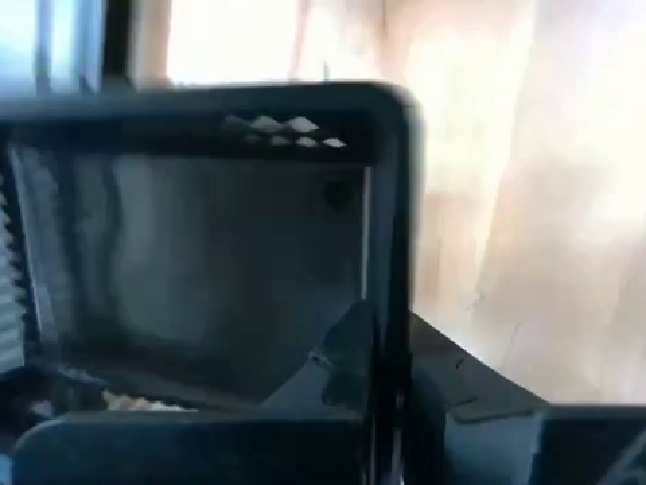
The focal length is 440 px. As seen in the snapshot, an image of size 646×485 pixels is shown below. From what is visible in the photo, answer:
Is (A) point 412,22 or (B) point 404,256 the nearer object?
(B) point 404,256

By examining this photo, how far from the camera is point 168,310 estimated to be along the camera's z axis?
179 millimetres

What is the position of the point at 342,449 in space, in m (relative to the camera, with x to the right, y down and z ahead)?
(0.002, 0.016, 0.034)

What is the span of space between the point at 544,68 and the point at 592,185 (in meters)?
0.04

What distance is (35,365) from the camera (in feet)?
0.67

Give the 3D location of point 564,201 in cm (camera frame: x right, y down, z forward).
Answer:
(8.4, -1.4, 14.8)

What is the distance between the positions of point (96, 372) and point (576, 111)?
219mm

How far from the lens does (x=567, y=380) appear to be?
0.15 m

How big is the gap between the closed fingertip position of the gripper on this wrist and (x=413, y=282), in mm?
64

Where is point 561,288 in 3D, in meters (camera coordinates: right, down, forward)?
(0.085, 0.016, 0.150)

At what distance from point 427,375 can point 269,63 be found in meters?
0.16

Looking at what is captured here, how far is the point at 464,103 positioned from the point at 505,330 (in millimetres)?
86

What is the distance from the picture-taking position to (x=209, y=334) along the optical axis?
175 mm

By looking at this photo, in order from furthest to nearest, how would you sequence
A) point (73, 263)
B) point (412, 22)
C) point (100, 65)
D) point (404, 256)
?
point (100, 65), point (73, 263), point (412, 22), point (404, 256)

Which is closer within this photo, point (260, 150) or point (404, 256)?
point (404, 256)

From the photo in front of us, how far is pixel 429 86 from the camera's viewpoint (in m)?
0.16

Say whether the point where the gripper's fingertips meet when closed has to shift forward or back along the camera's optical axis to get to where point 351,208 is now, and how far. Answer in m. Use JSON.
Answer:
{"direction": "forward", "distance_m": 0.036}

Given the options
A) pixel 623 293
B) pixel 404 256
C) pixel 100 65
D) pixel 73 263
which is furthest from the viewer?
pixel 100 65

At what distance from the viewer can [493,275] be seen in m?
0.16

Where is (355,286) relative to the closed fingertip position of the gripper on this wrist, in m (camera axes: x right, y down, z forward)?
(-0.003, -0.005, 0.041)

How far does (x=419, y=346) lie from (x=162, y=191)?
0.412 feet

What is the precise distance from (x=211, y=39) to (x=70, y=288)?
0.13m

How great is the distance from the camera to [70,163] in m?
0.18

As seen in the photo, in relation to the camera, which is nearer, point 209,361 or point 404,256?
point 404,256

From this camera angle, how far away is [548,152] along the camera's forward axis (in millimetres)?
149

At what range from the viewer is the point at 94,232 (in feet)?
0.60

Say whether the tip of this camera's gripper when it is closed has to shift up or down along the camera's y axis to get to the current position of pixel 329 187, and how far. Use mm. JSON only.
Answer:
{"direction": "up", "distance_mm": 38}
